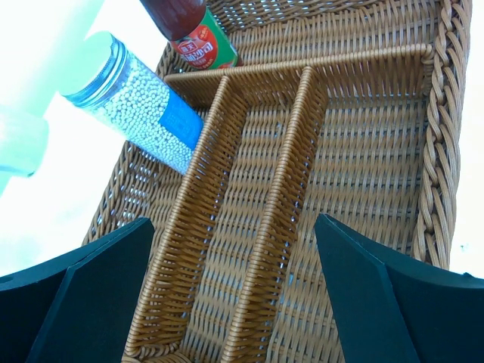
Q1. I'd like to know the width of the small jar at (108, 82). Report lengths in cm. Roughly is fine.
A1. 5

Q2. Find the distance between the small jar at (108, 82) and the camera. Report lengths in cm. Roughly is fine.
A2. 20

